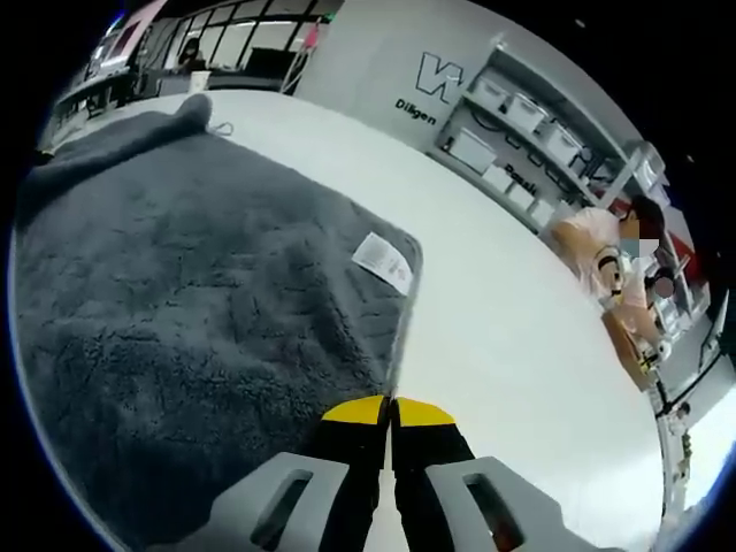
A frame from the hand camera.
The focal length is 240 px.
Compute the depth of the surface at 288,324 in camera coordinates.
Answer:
about 123 mm
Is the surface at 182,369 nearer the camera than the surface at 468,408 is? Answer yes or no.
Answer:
yes
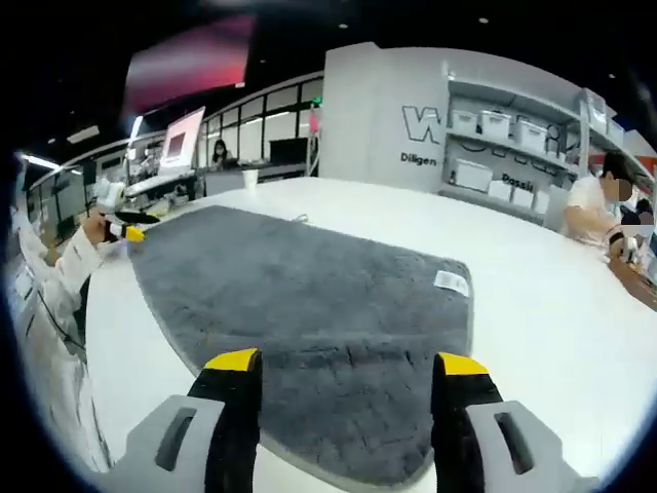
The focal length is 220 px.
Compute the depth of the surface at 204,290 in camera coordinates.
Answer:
about 188 mm
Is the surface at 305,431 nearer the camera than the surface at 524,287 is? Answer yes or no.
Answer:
yes
